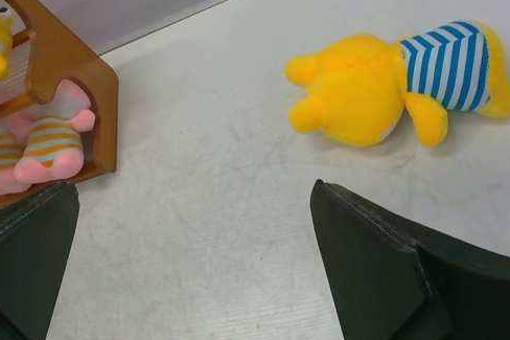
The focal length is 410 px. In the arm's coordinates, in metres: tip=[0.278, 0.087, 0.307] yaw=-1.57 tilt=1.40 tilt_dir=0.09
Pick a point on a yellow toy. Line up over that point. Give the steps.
Yellow toy: pixel (362, 80)
Going straight down, the gripper lands at: (350, 294)
Error right in the image ≈ 0.058 m
Error up in the image ≈ 0.186 m
Image right, in the arm's axes = (cos(yaw), sin(yaw)) = (cos(-1.57), sin(-1.57)) = (0.001, -1.000)
Image up, in the arm's axes = (-sin(yaw), cos(yaw)) = (1.000, 0.001)
Move = error right × image right + error up × image up = 0.058 × (0.001, -1.000) + 0.186 × (1.000, 0.001) = (0.186, -0.058) m
Goal = tip + move = (0.278, 0.087) + (0.186, -0.058) = (0.464, 0.029) m
Length of the move = √(0.186² + (-0.058)²) = 0.195 m
Lined up before the move (within 0.02 m)? 0.195 ≥ 0.02, so no
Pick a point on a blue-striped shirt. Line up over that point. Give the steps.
Blue-striped shirt: pixel (445, 59)
Going straight down, the gripper lands at: (350, 294)
Error right in the image ≈ 0.130 m
Error up in the image ≈ 0.182 m
Image right, in the arm's axes = (cos(yaw), sin(yaw)) = (cos(-1.57), sin(-1.57)) = (0.001, -1.000)
Image up, in the arm's axes = (-sin(yaw), cos(yaw)) = (1.000, 0.001)
Move = error right × image right + error up × image up = 0.130 × (0.001, -1.000) + 0.182 × (1.000, 0.001) = (0.182, -0.130) m
Goal = tip + move = (0.278, 0.087) + (0.182, -0.130) = (0.460, -0.043) m
Length of the move = √(0.182² + (-0.130)²) = 0.224 m
Lined up before the move (within 0.02 m)? 0.224 ≥ 0.02, so no
